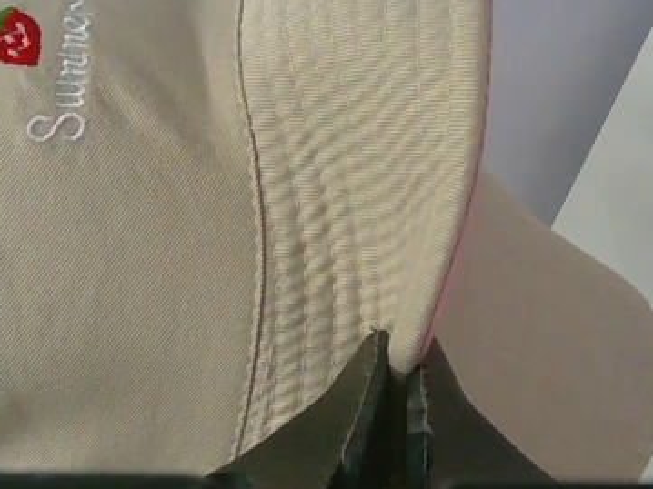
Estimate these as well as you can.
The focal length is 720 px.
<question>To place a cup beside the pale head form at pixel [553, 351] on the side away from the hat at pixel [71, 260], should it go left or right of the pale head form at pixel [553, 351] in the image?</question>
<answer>Right.</answer>
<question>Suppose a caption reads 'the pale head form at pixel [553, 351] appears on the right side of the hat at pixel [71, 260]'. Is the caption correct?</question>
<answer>Yes.</answer>
